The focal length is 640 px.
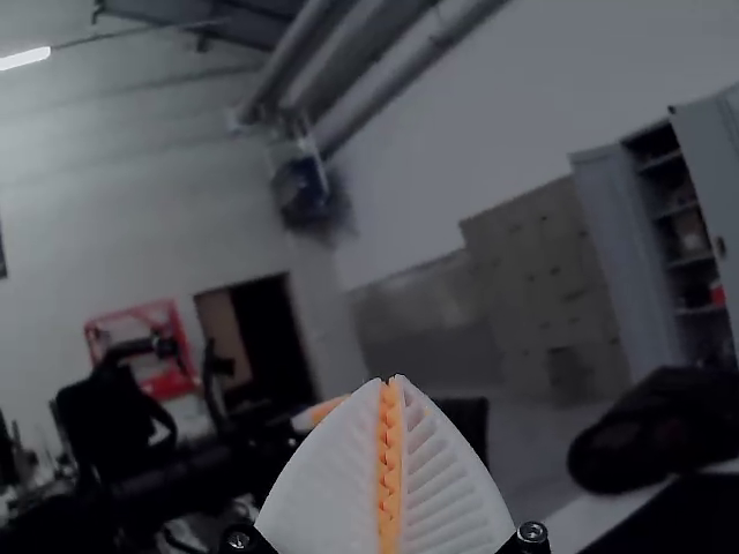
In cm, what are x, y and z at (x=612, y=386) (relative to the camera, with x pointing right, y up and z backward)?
(186.9, -77.5, -474.4)

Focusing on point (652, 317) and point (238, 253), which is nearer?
point (652, 317)

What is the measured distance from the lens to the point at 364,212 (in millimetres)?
8216

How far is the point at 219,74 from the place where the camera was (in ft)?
26.800

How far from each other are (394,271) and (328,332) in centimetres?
150.8

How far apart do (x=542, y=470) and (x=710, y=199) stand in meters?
2.129

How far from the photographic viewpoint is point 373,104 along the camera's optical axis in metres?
7.273

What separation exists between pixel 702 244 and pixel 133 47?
7.247 meters

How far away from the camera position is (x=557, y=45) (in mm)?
4807

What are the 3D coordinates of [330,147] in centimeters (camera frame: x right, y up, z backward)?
(-62.8, 188.4, -833.1)

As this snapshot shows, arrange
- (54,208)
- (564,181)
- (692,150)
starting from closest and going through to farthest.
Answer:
1. (692,150)
2. (564,181)
3. (54,208)

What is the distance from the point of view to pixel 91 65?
713.9 cm

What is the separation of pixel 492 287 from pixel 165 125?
4.761m

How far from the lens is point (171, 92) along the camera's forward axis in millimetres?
7762

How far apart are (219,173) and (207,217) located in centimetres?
61.8

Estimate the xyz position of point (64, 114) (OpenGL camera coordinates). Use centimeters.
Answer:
(-400.0, 221.9, -691.7)

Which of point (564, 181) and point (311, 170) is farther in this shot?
point (311, 170)

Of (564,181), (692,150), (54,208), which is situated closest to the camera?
(692,150)

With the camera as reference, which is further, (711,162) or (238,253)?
(238,253)

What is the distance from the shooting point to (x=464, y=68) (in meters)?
5.924

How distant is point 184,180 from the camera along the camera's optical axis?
25.723 ft

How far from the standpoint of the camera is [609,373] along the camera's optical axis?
15.609 feet

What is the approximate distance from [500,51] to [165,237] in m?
4.697
